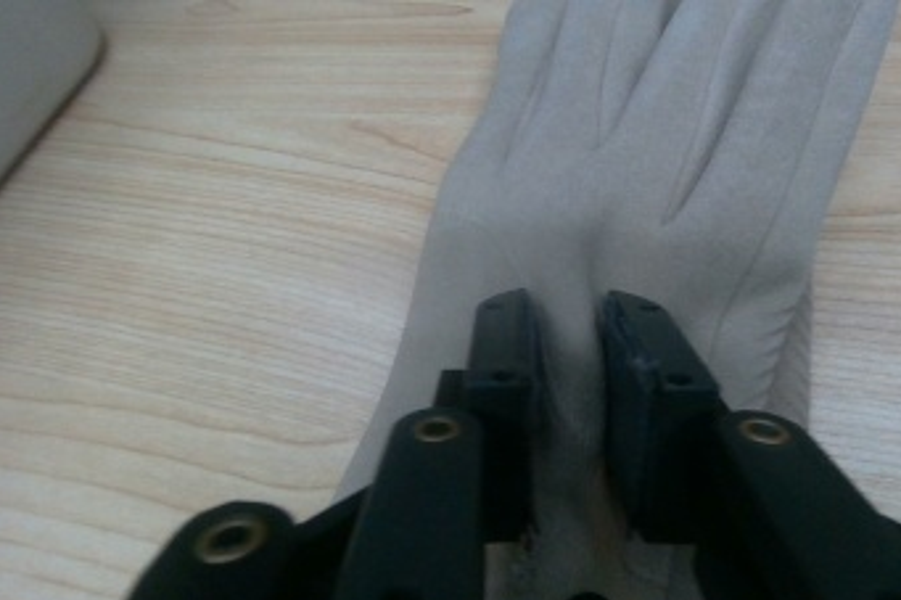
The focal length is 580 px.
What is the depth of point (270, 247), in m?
0.158
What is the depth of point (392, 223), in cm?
15.8
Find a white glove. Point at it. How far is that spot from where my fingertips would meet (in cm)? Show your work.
Where the fingertips would meet: at (554, 360), depth ≈ 11.2 cm
White glove: at (640, 181), depth ≈ 13.7 cm
Forward = object depth - fingertip depth = 13.7 - 11.2 = 2.5 cm
Right of the fingertips ≈ 2.3 cm
Down from the fingertips ≈ -4.1 cm
Distance = √(forward² + right² + down²) = √(2.5² + 2.3² + (-4.1)²) = 5.3 cm
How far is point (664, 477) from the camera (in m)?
0.078
